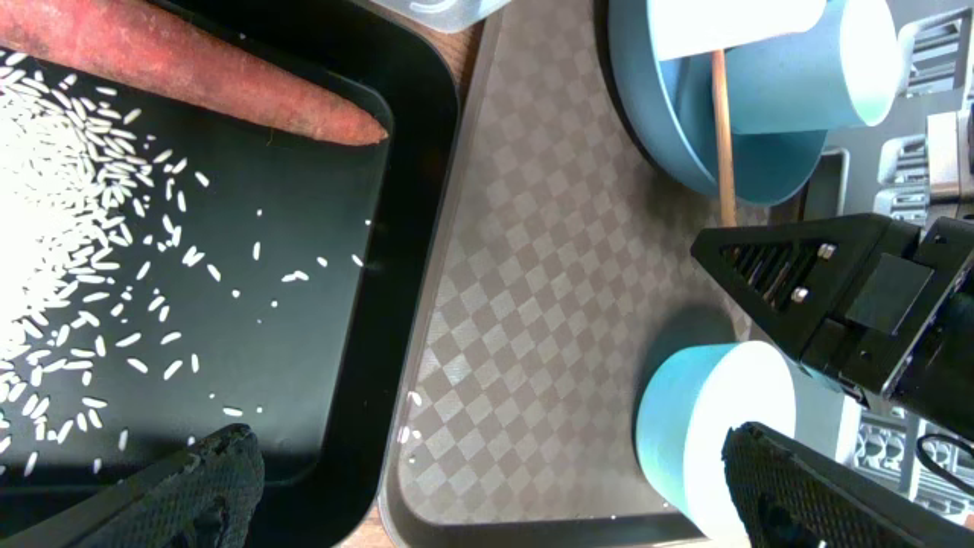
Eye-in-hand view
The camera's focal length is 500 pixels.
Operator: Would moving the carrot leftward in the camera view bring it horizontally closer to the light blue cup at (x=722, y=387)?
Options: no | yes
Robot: no
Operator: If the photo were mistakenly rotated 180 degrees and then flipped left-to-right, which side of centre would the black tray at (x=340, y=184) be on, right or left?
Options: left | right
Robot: left
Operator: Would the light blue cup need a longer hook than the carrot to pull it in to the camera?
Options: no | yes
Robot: yes
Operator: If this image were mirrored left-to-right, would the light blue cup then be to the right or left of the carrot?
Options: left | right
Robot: left
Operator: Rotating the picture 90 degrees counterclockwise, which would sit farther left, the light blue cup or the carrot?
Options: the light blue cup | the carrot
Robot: the carrot
